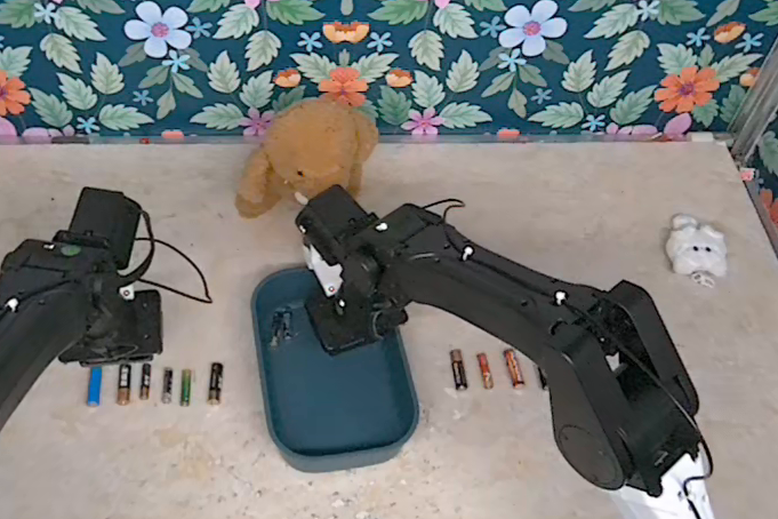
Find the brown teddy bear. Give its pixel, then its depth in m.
(305, 142), 0.982 m
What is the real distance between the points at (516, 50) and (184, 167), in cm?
49.5
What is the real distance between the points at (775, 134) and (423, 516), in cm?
76.9
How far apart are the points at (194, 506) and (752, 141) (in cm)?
95.4
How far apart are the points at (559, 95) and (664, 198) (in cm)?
20.6
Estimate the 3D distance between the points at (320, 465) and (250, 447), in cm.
8.1
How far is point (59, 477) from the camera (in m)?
0.918
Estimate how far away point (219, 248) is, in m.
1.110
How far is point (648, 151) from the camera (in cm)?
123.6
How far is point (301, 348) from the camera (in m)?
1.005
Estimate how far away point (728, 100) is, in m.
1.219
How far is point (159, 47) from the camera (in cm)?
114.5
